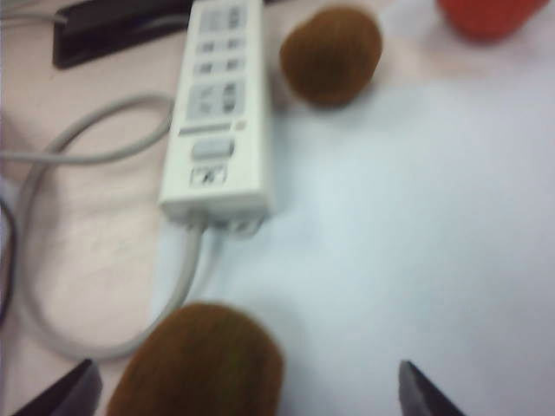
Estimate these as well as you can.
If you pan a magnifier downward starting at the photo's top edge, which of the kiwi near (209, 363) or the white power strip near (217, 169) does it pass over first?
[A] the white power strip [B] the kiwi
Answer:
A
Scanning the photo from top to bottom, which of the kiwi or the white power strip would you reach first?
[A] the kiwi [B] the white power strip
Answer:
B
